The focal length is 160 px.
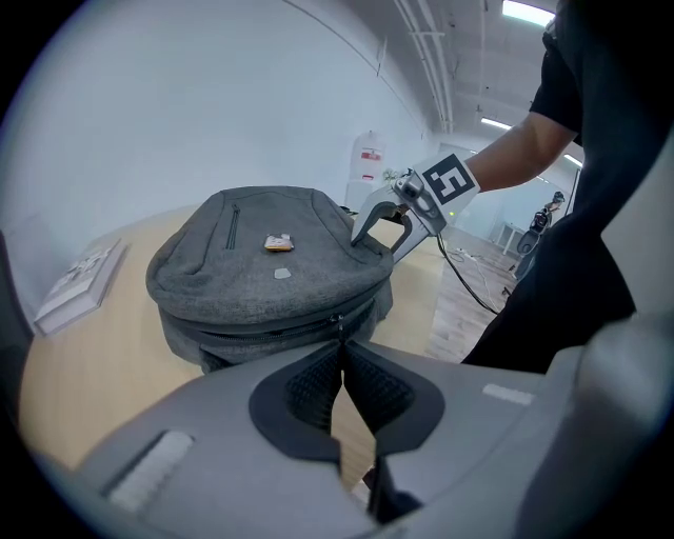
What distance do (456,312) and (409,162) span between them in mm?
2595

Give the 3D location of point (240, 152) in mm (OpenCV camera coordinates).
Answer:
(-502, -590, 638)

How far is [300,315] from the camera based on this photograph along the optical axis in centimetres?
13.2

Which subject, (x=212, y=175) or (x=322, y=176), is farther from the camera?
(x=322, y=176)

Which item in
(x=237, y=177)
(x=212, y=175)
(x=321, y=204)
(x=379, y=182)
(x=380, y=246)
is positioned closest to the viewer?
(x=380, y=246)

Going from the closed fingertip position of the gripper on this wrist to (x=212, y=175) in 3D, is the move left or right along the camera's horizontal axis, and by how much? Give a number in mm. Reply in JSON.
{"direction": "left", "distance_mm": 620}

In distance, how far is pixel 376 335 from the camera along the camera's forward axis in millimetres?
166

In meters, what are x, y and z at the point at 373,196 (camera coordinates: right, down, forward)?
(0.056, -0.113, 0.240)

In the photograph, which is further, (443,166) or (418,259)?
(418,259)

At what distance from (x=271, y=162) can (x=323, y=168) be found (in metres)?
0.460

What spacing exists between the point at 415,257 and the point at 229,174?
915mm

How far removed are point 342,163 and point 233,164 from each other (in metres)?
0.924

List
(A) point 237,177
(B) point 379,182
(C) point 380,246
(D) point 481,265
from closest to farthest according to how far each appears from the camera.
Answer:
(C) point 380,246
(A) point 237,177
(B) point 379,182
(D) point 481,265

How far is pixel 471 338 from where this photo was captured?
1.030 m

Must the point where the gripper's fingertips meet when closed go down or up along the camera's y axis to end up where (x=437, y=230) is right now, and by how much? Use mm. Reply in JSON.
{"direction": "up", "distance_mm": 110}

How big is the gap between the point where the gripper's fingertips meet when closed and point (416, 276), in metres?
0.210

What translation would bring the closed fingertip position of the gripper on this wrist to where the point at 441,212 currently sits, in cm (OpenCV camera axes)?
(13.2, -12.7, 7.7)

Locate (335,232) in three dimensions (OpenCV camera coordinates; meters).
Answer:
(-0.006, -0.068, 0.309)

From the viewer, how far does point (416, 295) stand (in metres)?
0.227

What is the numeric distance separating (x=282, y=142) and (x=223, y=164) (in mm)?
378

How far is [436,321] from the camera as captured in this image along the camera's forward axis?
117.5cm

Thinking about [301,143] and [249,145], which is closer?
[249,145]

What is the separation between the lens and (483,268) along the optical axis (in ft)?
6.366

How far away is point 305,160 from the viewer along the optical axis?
0.971m

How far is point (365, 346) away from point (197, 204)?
0.898 m

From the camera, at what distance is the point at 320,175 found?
3.732 feet

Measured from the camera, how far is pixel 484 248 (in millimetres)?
2670
